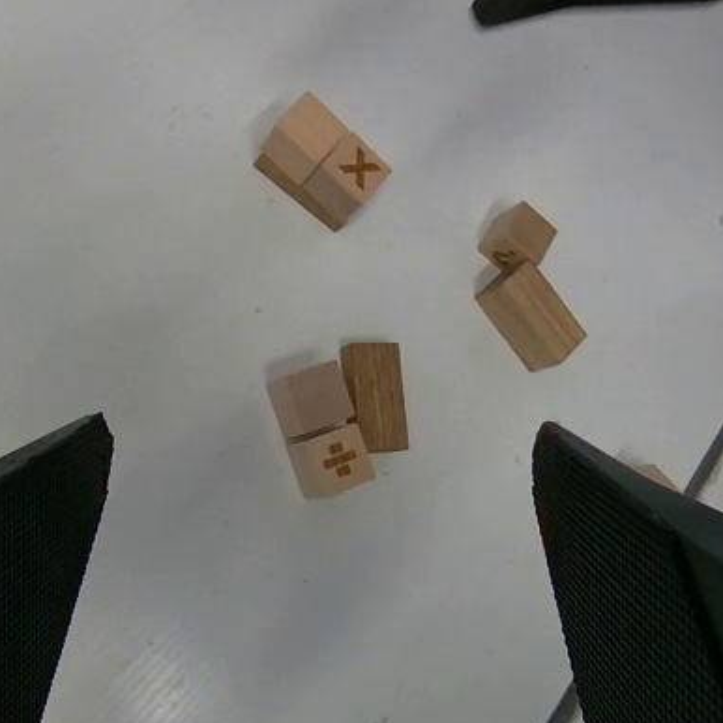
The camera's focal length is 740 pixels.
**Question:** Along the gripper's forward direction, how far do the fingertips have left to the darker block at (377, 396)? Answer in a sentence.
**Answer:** The darker block at (377, 396) is 15.1 cm ahead.

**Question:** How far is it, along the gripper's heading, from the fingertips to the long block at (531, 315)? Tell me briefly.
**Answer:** About 20.8 cm, forward only.

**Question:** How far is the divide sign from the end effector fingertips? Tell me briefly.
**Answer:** 21.7 cm.

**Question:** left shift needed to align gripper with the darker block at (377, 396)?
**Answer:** No.

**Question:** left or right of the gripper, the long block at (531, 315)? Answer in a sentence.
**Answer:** The answer is right.

